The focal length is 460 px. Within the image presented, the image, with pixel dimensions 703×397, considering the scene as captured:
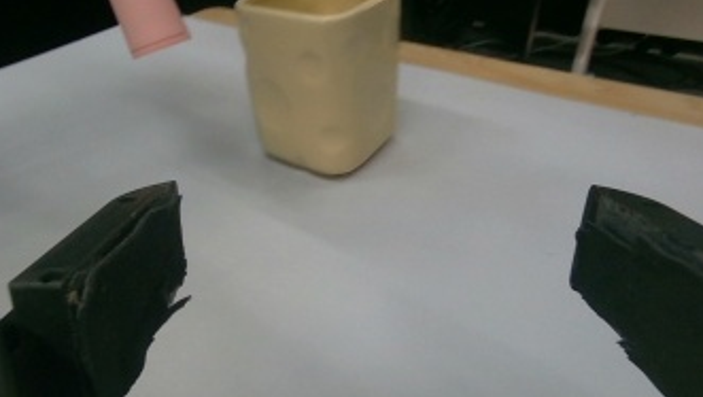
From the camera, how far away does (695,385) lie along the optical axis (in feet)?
0.229

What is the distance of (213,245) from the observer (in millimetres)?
269

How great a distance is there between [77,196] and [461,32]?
197.5 centimetres

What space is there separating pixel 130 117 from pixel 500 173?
1.013ft

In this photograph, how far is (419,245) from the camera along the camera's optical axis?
0.264 metres

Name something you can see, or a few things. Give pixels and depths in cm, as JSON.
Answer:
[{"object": "pale yellow square cup", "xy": [321, 71], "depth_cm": 25.9}, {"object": "wooden strip", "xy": [627, 90], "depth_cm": 43.9}]

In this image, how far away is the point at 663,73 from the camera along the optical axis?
1742 mm

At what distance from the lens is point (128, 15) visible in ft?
0.693

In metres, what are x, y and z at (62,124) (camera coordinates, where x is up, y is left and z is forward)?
(0.066, 0.255, 0.393)

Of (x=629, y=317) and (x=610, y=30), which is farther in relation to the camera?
(x=610, y=30)

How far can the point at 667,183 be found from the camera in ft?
0.977

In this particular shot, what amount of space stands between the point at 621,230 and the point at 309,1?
0.289 metres

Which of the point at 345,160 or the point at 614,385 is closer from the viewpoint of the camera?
the point at 614,385

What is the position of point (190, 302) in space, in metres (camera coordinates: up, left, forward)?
(-0.054, 0.084, 0.238)

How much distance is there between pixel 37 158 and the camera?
35.0cm

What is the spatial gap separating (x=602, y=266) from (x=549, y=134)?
0.939 ft

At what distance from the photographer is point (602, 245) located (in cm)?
8.6
